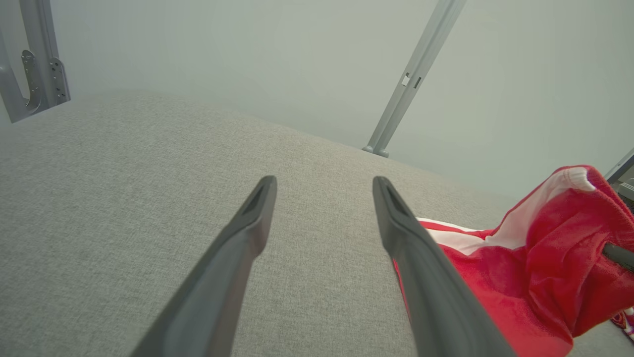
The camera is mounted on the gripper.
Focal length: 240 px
Q1. Range to pixel (111, 42) (cm)?
A1. 60.8 cm

Q2. Now determine: pixel (205, 104) or pixel (169, 48), which is farther from the camera?
A2. pixel (169, 48)

Q3. distance from camera to pixel (207, 136) (cm)?
A3. 32.9 cm

Q4. Which is closer to where the photo was taken from, pixel (73, 124) or pixel (146, 114)?
A4. pixel (73, 124)

